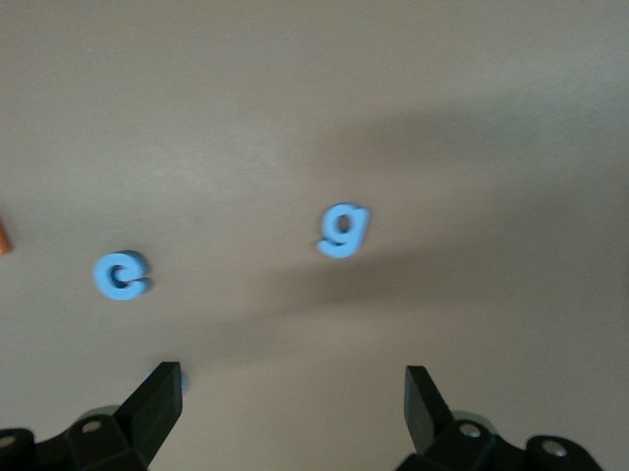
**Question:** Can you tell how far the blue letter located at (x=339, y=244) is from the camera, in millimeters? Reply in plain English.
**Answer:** Seen from the camera, the blue letter located at (x=339, y=244) lies at a depth of 232 millimeters.

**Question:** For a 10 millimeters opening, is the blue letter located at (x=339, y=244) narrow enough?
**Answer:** no

